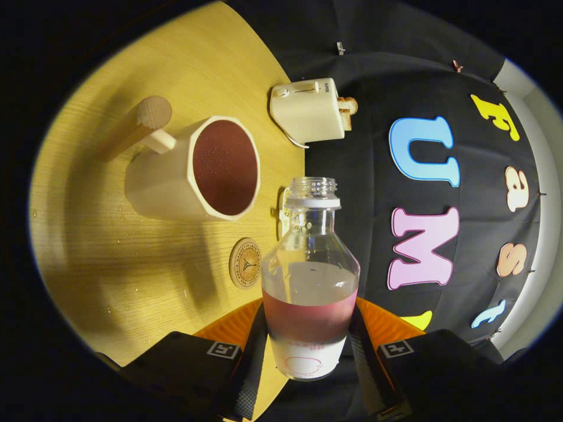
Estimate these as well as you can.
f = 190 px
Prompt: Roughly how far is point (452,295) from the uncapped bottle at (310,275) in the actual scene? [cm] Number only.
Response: 88.6

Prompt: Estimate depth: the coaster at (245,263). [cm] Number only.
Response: 25.6

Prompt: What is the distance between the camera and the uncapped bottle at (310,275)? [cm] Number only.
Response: 9.2

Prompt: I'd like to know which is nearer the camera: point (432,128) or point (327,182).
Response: point (327,182)

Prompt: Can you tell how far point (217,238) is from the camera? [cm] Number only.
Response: 22.1

